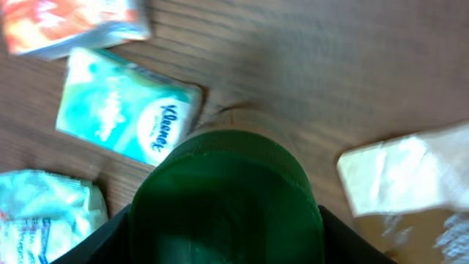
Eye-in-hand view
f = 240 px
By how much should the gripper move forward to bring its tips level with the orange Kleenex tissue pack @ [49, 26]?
6cm.
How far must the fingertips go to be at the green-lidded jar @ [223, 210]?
4cm.
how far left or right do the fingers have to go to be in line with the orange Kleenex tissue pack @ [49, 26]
10cm to the left.
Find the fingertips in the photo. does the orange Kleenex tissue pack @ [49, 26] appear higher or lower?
Higher.
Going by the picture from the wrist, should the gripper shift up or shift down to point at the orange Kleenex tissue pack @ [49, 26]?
Up.
